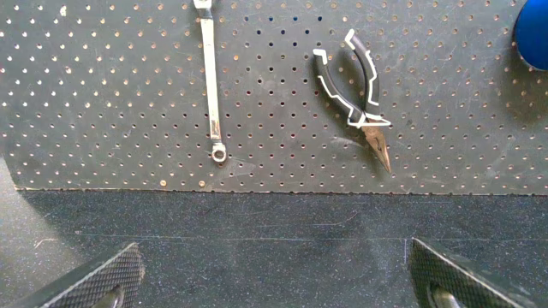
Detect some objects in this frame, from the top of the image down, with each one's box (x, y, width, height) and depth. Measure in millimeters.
silver metal wrench: [194, 0, 33, 163], 347 mm
black needle-nose pliers: [313, 29, 78, 144], 303 mm

